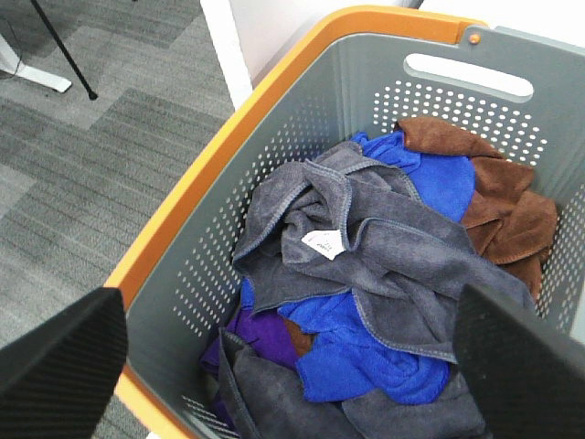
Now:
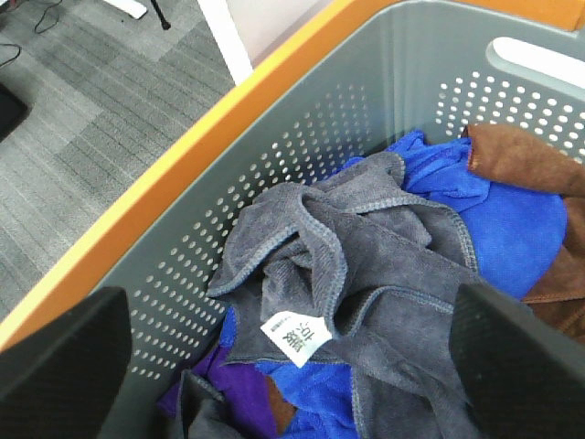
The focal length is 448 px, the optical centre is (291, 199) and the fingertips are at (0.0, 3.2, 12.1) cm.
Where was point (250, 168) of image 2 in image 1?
[252, 166]
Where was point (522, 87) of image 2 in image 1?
[429, 86]
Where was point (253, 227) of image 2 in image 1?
[271, 193]
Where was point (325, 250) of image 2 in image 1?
[335, 184]
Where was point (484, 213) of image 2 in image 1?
[421, 174]
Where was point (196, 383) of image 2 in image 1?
[229, 338]
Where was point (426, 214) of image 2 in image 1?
[384, 176]
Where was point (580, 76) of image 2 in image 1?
[465, 73]
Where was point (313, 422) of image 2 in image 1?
[330, 337]
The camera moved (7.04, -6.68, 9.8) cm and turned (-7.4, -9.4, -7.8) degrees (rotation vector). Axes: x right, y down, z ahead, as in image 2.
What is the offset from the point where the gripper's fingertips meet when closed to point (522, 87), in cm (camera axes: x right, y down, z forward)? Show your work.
Same point in image 1: (429, 86)
Lens distortion: small
With the camera's turn undone = (429, 86) rotated by (7.4, 9.4, 7.8) degrees = (543, 39)
Disparity in y = 39 - 87 = -48 px
Pixels from centre = 39 - 199 = -160 px
Depth = (focal length * move down - pixels from centre * move ahead) / disparity = (448 * (-6.68) - (-160) * 9.8) / (-48) = (-2992.64 - (-1568)) / (-48) = -1424.64 / (-48) = 29.7 cm
Right of the camera: about 15.2 cm
Down from the camera: about -7.3 cm
From the fingertips = (right, down, depth) - fingertips = (15.2, -7.3, 29.7) - (0.0, 3.2, 12.1) = (15.2, -10.5, 17.6) cm
Would the fingertips close on that exact spot? no
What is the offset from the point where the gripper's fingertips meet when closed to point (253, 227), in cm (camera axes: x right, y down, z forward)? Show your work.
Same point in image 1: (271, 193)
Lens distortion: small
With the camera's turn undone = (271, 193) rotated by (7.4, 9.4, 7.8) degrees = (350, 137)
Disparity in x = 350 - 253 = 97 px
Pixels from centre = 350 - 291 = 59 px
Depth = (focal length * move right - pixels from centre * move ahead) / disparity = (448 * 7.04 - 59 * 9.8) / 97 = (3153.92 - 578.2) / 97 = 2575.72 / 97 = 26.6 cm
Right of the camera = (x - centre x) * depth / focal length = (253 - 291) * 26.6 / 448 = -2.3 cm
Down from the camera = (y - centre y) * depth / focal length = (227 - 199) * 26.6 / 448 = 1.7 cm
From the fingertips = (right, down, depth) - fingertips = (-2.3, 1.7, 26.6) - (0.0, 3.2, 12.1) = (-2.3, -1.5, 14.5) cm
Would the fingertips close on that exact spot? no
